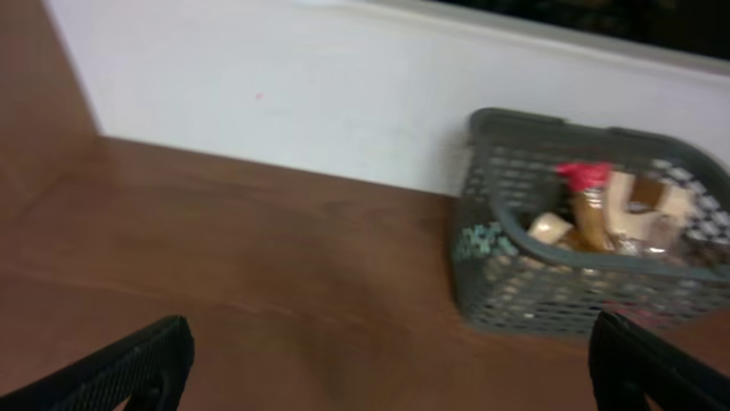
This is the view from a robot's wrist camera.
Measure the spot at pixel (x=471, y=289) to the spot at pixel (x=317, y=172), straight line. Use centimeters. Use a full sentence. A string stretched from the spot at pixel (x=471, y=289) to the spot at pixel (x=317, y=172) would measure 43.6 cm.
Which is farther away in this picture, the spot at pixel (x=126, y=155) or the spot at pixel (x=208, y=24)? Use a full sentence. Looking at the spot at pixel (x=126, y=155) and the spot at pixel (x=208, y=24), the one further back is the spot at pixel (x=126, y=155).
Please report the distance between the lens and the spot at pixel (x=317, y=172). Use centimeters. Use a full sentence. The spot at pixel (x=317, y=172) appears at a camera distance of 84.1 cm.
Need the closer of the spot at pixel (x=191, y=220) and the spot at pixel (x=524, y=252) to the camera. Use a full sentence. In the comparison between the spot at pixel (x=191, y=220) and the spot at pixel (x=524, y=252), the closer to the camera is the spot at pixel (x=524, y=252).
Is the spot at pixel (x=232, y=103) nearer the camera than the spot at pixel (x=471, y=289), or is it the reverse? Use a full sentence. Of the spot at pixel (x=232, y=103) and the spot at pixel (x=471, y=289), the shallower in depth is the spot at pixel (x=471, y=289).
